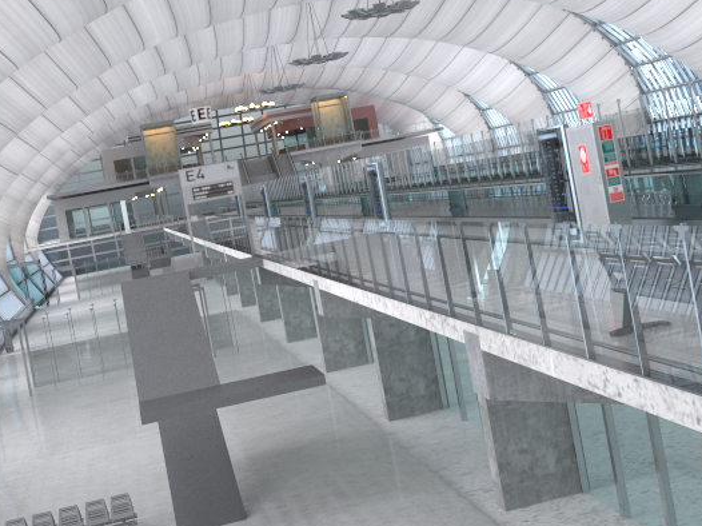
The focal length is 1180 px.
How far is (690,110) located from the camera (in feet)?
64.0

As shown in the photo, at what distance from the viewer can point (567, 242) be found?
29.4 ft

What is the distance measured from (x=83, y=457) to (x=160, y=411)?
12984mm

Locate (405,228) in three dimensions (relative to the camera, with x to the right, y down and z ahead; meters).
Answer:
(0.65, -0.41, 14.11)

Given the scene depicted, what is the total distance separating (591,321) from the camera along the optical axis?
8.80 meters

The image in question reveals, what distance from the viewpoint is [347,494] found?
2557cm

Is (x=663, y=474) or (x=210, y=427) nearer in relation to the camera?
(x=663, y=474)

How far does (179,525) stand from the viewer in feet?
82.8

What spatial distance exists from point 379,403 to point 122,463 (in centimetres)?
749

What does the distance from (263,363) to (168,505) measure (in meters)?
19.1

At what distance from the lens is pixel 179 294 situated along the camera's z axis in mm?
28729

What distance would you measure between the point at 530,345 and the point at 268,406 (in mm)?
27585

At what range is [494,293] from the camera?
36.3 ft

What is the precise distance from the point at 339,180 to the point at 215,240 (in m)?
8.84

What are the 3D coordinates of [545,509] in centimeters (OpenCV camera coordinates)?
(362, 457, 2233)

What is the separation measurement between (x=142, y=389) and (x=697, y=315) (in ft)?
62.4

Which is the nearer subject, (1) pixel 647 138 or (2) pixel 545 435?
(1) pixel 647 138

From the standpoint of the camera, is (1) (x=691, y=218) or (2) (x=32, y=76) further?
(2) (x=32, y=76)

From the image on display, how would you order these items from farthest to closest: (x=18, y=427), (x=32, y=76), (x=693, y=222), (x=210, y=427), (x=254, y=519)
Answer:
(x=32, y=76)
(x=18, y=427)
(x=210, y=427)
(x=254, y=519)
(x=693, y=222)

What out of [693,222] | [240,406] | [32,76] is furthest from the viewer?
[32,76]

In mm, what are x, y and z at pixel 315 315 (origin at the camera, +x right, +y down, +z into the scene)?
(-1240, 1845, 42254)

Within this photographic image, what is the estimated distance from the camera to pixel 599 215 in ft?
55.9

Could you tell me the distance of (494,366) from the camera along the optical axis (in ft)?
39.3
